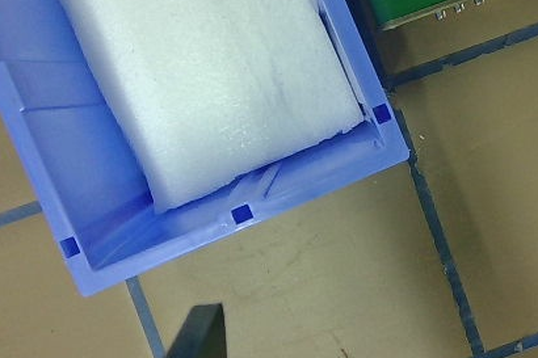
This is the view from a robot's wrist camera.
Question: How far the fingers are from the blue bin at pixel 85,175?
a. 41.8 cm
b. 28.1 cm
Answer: b. 28.1 cm

